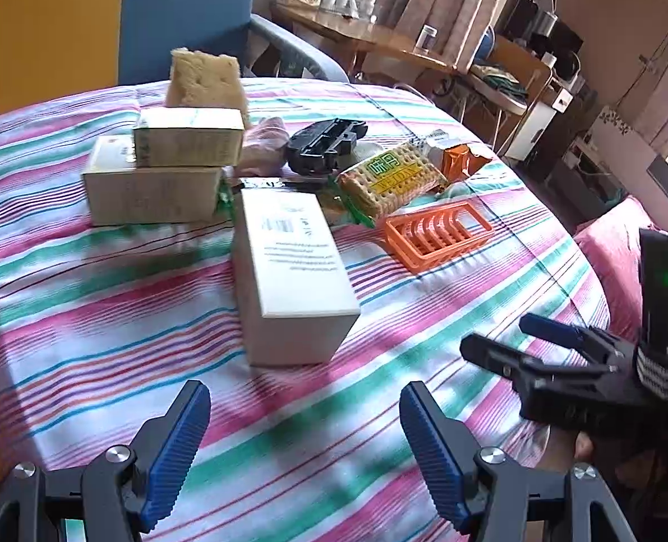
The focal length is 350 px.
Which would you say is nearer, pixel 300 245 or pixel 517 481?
pixel 517 481

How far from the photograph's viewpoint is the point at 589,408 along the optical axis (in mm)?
114

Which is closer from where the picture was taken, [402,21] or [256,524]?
[256,524]

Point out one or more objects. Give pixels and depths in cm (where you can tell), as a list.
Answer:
- orange rack (437, 232): 32.9 cm
- white box (291, 271): 16.9 cm
- cracker pack (390, 178): 27.9 cm
- pink bed (618, 249)

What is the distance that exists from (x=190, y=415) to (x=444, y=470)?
0.242 feet

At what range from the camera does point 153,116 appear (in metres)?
0.182

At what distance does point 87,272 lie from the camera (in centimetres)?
18.1

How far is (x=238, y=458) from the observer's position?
0.146 metres

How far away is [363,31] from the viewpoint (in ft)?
2.968

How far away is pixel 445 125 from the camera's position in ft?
1.813

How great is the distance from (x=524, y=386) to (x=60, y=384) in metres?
0.226

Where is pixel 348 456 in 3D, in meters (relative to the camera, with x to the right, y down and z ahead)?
(0.009, 0.097, 0.163)

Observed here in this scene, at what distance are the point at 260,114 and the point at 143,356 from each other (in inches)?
12.44

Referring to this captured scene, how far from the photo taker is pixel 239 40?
2.595 feet

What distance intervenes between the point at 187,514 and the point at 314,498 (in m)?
0.063

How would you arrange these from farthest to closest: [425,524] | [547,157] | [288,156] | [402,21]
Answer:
[547,157] > [402,21] > [288,156] > [425,524]

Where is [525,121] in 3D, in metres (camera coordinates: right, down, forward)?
(1.139, -0.888, 1.665)

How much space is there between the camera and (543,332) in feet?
0.731
